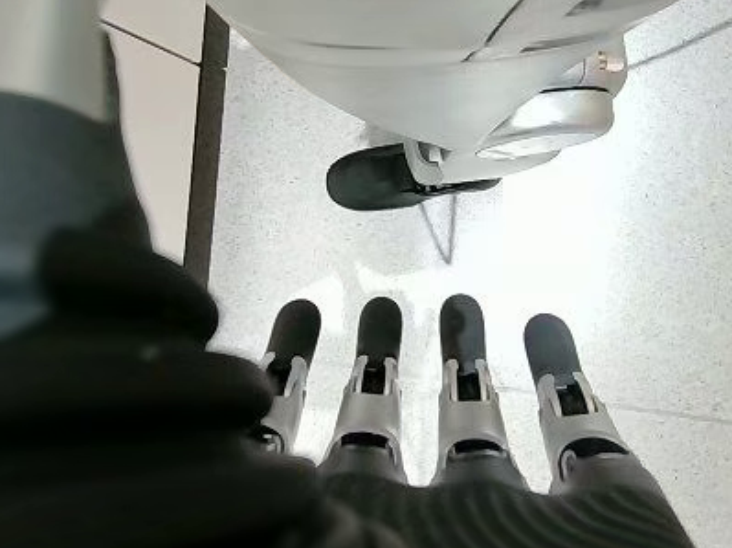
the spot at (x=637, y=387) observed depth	585 mm
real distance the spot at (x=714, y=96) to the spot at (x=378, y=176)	339 mm
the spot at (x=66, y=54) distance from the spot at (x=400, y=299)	552 mm
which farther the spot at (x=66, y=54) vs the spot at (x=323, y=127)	The spot at (x=323, y=127)
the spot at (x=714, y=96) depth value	534 mm
